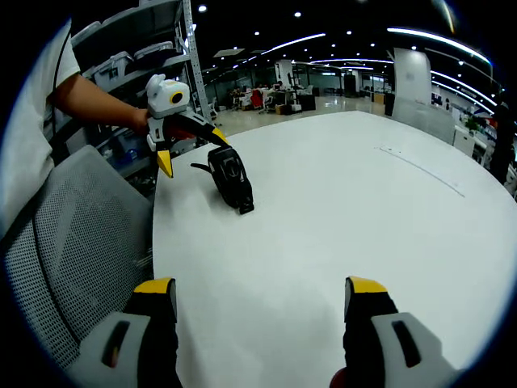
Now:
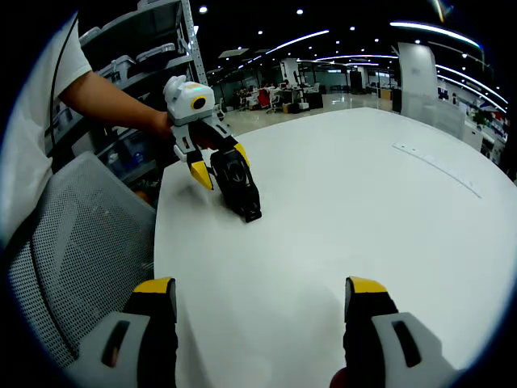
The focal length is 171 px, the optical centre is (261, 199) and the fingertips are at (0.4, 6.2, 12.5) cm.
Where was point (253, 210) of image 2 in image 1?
[247, 203]
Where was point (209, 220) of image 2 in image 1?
[204, 212]
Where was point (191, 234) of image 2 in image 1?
[187, 225]
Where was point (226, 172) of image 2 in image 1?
[223, 168]
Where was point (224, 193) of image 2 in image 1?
[219, 188]
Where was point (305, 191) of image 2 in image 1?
[295, 187]
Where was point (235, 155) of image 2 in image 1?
[231, 153]
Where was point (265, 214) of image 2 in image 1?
[257, 207]
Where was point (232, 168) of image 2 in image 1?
[228, 164]
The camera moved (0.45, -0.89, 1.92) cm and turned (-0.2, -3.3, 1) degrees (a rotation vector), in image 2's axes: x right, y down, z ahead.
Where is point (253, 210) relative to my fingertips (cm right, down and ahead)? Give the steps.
Same point in image 1: (247, 203)
Lens distortion: small
Corrected for the turn = (247, 203) rotated by (0.2, 3.3, -1) degrees = (257, 203)
Disparity in y = 203 − 210 = -7 px, too small to triangulate
Depth ≈ 23.4 cm
Right of the camera = (x − centre x) × depth / focal length = (253 − 261) × 23.4 / 171 = -1.1 cm
Down from the camera = (y − centre y) × depth / focal length = (210 − 199) × 23.4 / 171 = 1.5 cm
Offset = (right, down, depth) − fingertips = (-1.1, 1.5, 23.4) − (0.4, 6.2, 12.5) = (-1.5, -4.7, 10.9) cm
Between the fingers? no
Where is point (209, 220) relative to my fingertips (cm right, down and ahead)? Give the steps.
Same point in image 1: (204, 212)
Lens distortion: small
Corrected for the turn = (204, 212) rotated by (0.2, 3.3, -1) degrees = (215, 212)
Disparity in y = 212 − 220 = -8 px, too small to triangulate
Depth ≈ 25.4 cm
Right of the camera ≈ -8.1 cm
Down from the camera ≈ 3.1 cm
Offset = (right, down, depth) − fingertips = (-8.1, 3.1, 25.4) − (0.4, 6.2, 12.5) = (-8.5, -3.1, 12.9) cm
Between the fingers? no
